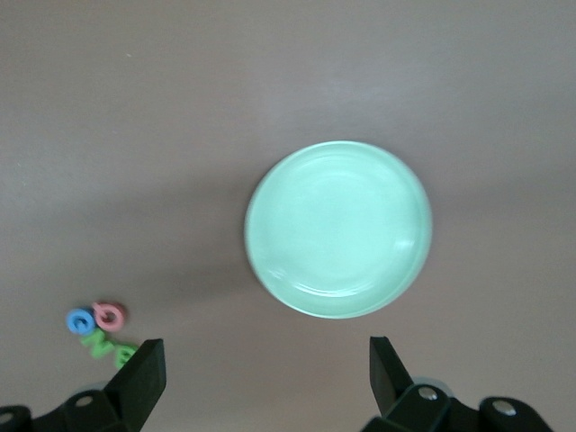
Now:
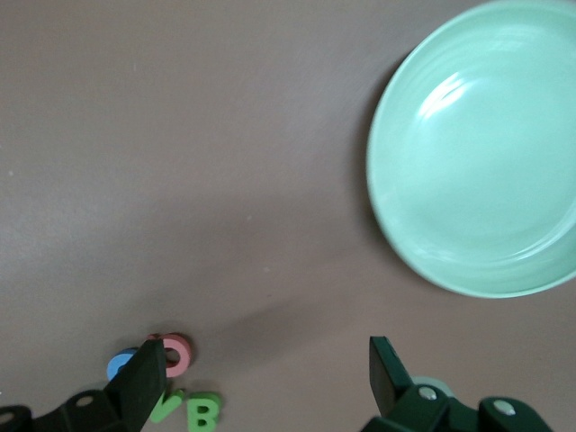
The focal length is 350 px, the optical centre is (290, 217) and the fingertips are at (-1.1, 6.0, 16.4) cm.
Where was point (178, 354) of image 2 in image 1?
[115, 316]
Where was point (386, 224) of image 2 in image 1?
[251, 255]
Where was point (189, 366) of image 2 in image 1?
[122, 325]
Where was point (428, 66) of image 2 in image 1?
[304, 163]
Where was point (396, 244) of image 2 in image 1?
[255, 266]
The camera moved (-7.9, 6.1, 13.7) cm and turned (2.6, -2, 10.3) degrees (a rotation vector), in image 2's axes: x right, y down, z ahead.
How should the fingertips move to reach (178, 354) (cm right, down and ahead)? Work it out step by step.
In image 1: (115, 316)
Lens distortion: small
Corrected for the turn = (115, 316) rotated by (-2.6, 2, -10.3) degrees = (149, 360)
Parallax in x = 149 − 178 = -29 px
Pixels from centre = 149 − 290 = -141 px
Depth = (focal length × move right − pixels from centre × move ahead) ÷ parallax = (350 × (-7.9) − (-141) × 13.7) ÷ (-29) = (-2765 − (-1931.7)) ÷ (-29) = -833.3 ÷ (-29) = 28.7 cm
Right of the camera = (x − centre x) × depth ÷ focal length = (178 − 290) × 28.7 ÷ 350 = -9.2 cm
Down from the camera = (y − centre y) × depth ÷ focal length = (354 − 217) × 28.7 ÷ 350 = 11.2 cm
Offset = (right, down, depth) − fingertips = (-9.2, 11.2, 28.7) − (-1.1, 6.0, 16.4) = (-8.1, 5.2, 12.3) cm
Between the fingers? no
